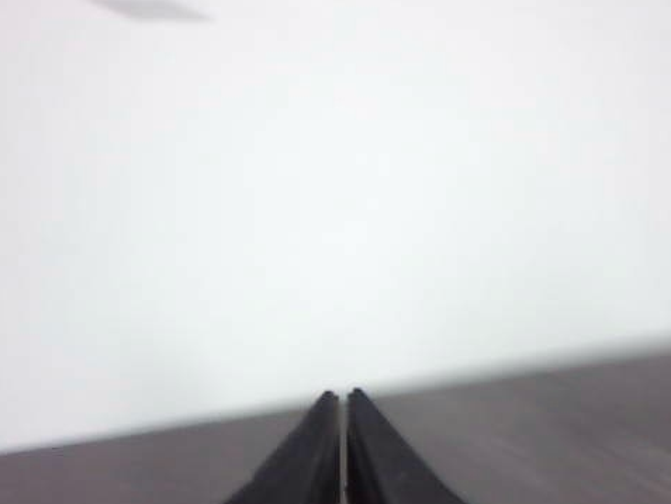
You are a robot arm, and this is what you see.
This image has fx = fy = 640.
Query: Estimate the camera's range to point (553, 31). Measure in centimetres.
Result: 76.8 centimetres
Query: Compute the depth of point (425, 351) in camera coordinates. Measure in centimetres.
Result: 85.5 centimetres
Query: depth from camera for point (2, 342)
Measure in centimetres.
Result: 67.8 centimetres
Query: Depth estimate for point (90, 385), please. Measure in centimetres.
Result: 72.2 centimetres
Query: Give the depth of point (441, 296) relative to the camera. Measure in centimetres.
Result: 83.6 centimetres
